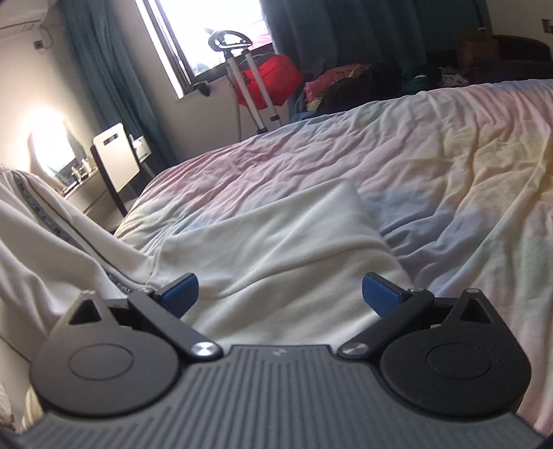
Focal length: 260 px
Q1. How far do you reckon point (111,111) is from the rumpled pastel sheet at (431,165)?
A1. 7.1 feet

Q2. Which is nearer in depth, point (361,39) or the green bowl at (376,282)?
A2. can't see any green bowl

